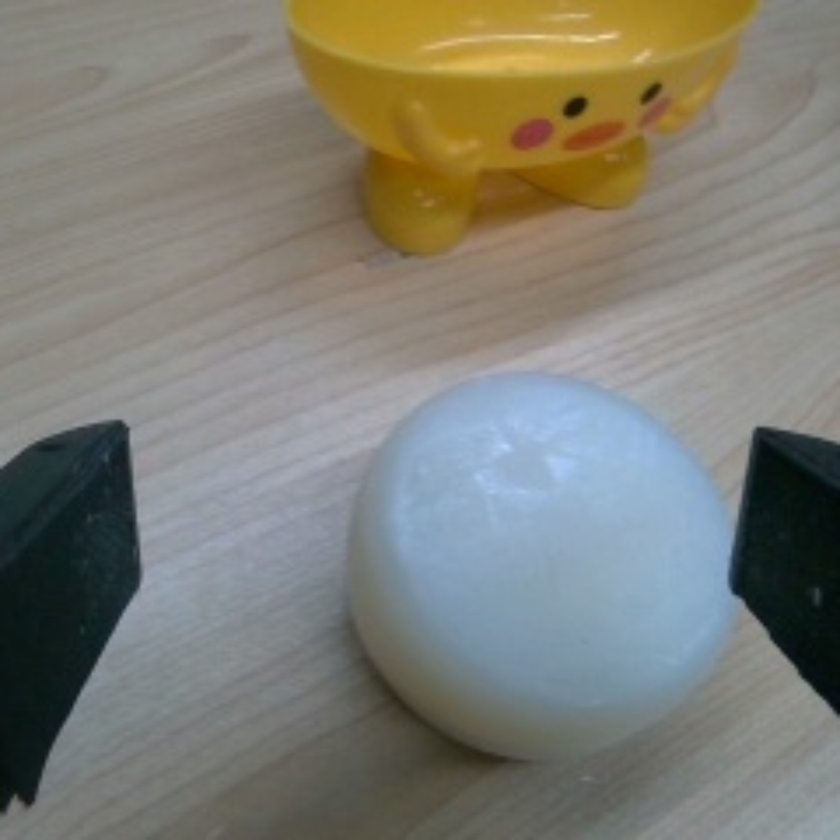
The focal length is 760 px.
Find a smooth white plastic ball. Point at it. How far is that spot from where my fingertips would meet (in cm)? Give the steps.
Where the fingertips would meet: at (425, 471), depth ≈ 11.4 cm
Smooth white plastic ball: at (544, 526), depth ≈ 12.3 cm
Ahead = object depth − fingertip depth = 12.3 − 11.4 = 0.9 cm
Right of the fingertips ≈ 2.0 cm
Down from the fingertips ≈ 1.0 cm
Straight-line distance = √(ahead² + right² + down²) = √(0.9² + 2.0² + 1.0²) = 2.4 cm
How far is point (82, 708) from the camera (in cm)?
13.6
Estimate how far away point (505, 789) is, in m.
0.135
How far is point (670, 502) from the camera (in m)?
0.127
